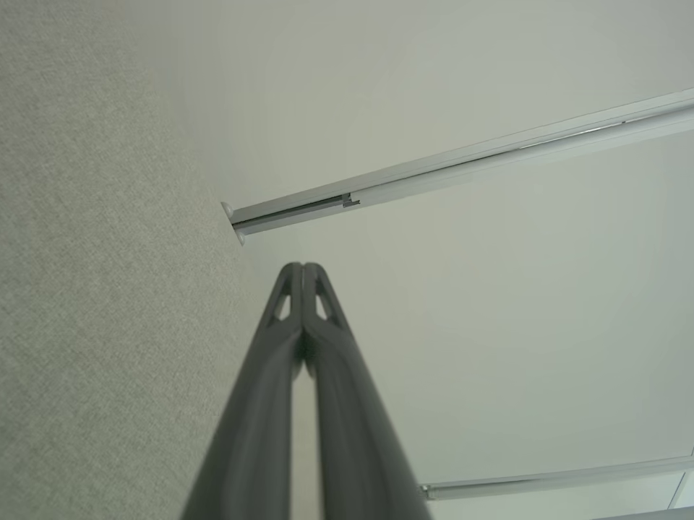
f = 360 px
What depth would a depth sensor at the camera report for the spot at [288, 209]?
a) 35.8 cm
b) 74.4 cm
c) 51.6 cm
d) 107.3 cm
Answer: b) 74.4 cm
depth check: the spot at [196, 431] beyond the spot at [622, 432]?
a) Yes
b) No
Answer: b) No
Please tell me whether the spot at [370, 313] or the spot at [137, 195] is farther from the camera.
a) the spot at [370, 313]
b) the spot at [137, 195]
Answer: a) the spot at [370, 313]
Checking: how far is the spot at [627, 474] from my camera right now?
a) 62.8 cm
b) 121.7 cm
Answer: b) 121.7 cm
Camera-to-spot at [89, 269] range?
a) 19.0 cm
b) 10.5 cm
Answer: a) 19.0 cm
